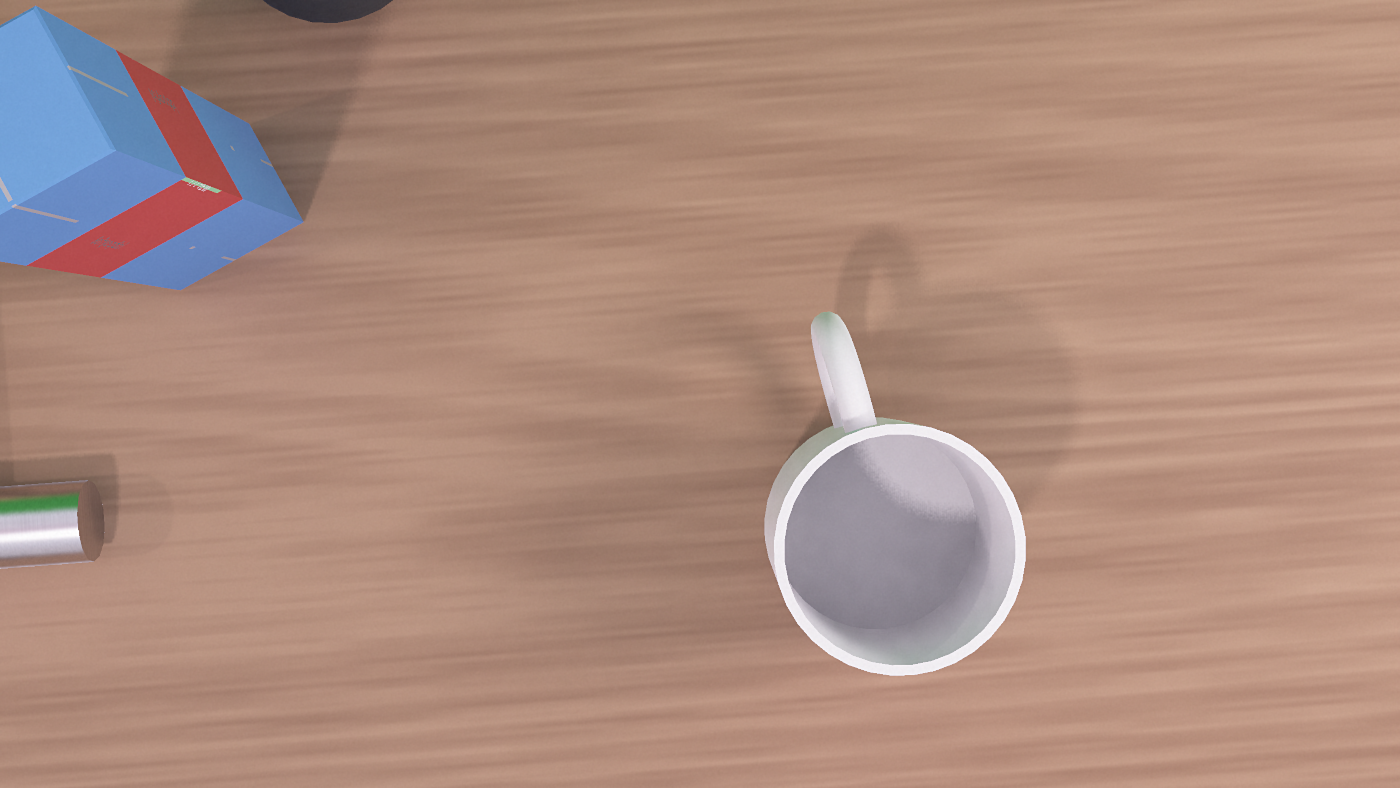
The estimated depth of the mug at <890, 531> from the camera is 622mm.
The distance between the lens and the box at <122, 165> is 438mm.
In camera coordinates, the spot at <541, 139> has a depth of 624mm.
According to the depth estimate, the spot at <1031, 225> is 625mm from the camera.
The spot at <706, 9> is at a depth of 624mm.
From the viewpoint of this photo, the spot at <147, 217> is 501mm away.
